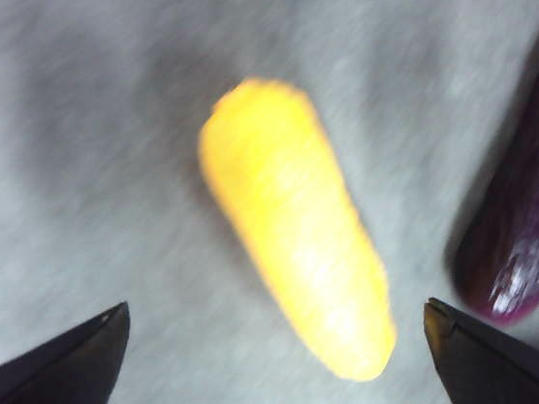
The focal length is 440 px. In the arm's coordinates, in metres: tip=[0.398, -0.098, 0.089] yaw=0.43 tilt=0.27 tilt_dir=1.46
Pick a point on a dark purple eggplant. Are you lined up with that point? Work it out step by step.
Dark purple eggplant: pixel (519, 242)
Where the gripper would land: (260, 273)
Gap right in the picture: about 0.112 m
Gap up in the picture: about 0.011 m
Picture right, in the arm's axes = (cos(yaw), sin(yaw)) = (cos(0.43), sin(0.43)) = (0.909, 0.417)
Picture up, in the arm's axes = (-sin(yaw), cos(yaw)) = (-0.417, 0.909)
Move = gap right * picture right + gap up * picture up = 0.112 * (0.909, 0.417) + 0.011 * (-0.417, 0.909) = (0.097, 0.057) m
Target = tip + move = (0.398, -0.098) + (0.097, 0.057) = (0.495, -0.041) m
Length of the move = sqrt(0.097^2 + 0.057^2) = 0.113 m
Lined up (within 0.02 m)? 0.113 >= 0.02, so no
